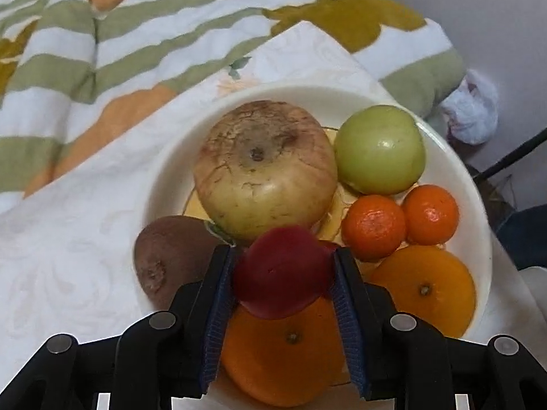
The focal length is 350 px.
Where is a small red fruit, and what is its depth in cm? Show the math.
Location: (284, 271)
Opposite edges: (247, 310), (317, 239)
Size in pixels = √((317 − 247)² + (310 − 239)²) = 100 px
Actual size ≈ 3.2 cm
Depth = focal length × actual size / size in pixels = 350 × 3.2 / 100 = 11.2 cm
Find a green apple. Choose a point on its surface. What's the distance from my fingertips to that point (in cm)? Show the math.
Where the fingertips would meet: at (283, 258), depth ≈ 13.1 cm
Green apple: at (379, 148), depth ≈ 18.4 cm
Forward = object depth − fingertip depth = 18.4 − 13.1 = 5.3 cm
Right of the fingertips ≈ 5.1 cm
Down from the fingertips ≈ -4.5 cm
Straight-line distance = √(forward² + right² + down²) = √(5.3² + 5.1² + (-4.5)²) = 8.6 cm
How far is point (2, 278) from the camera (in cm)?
16.6
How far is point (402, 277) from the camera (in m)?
0.152
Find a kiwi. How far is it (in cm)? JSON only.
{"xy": [173, 248], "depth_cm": 13.5}
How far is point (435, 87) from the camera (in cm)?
45.2
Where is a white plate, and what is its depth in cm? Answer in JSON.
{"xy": [332, 106], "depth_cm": 22.6}
